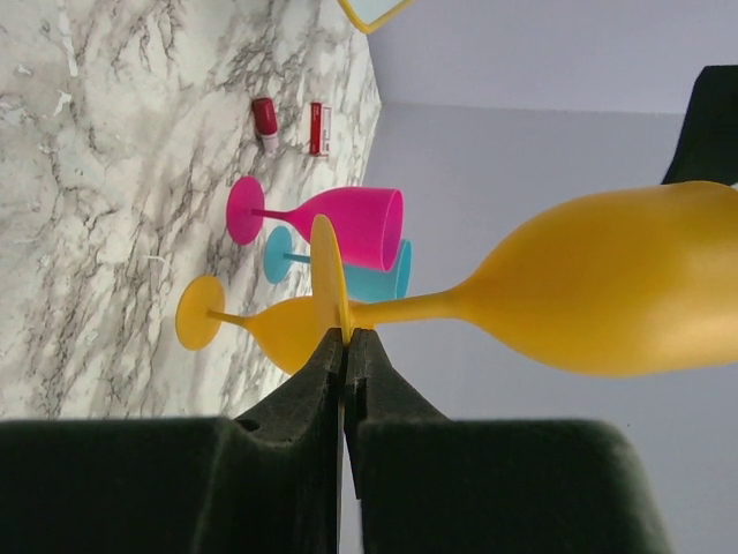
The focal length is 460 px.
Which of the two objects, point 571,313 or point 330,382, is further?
point 571,313

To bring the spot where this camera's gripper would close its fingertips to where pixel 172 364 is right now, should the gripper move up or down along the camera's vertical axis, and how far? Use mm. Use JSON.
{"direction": "down", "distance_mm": 59}

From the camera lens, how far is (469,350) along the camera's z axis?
2.421 ft

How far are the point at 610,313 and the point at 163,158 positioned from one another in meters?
0.341

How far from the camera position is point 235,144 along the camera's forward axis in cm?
45.3

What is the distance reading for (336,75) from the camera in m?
0.667

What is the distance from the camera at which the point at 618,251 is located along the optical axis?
155 mm

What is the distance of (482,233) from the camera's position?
0.811m

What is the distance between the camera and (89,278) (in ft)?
1.023

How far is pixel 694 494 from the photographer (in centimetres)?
60.4

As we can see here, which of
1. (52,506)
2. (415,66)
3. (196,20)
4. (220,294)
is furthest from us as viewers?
(415,66)

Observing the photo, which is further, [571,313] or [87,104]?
[87,104]

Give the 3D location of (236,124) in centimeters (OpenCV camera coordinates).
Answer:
(-13.4, -15.4, 45.0)

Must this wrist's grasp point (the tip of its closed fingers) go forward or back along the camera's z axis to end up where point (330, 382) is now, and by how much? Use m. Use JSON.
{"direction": "back", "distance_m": 0.053}

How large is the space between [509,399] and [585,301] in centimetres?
58.6

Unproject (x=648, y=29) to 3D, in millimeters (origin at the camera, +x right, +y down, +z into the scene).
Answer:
(425, -382, 687)

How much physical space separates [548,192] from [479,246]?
16.3 cm

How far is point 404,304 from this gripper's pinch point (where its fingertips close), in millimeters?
28

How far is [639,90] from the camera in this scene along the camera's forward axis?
792 millimetres

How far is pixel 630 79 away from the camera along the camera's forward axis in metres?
0.776

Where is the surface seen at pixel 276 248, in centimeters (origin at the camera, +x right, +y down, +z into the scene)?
(-11.8, -3.8, 56.6)

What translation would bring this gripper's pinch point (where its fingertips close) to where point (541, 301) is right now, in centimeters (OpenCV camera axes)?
(6.7, -1.0, 1.1)

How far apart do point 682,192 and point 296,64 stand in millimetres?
488

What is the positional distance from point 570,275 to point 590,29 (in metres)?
0.732

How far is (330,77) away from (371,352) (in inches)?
24.38

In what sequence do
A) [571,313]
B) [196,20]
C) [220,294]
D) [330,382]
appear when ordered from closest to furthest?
[330,382]
[571,313]
[196,20]
[220,294]

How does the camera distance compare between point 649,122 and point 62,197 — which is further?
point 649,122
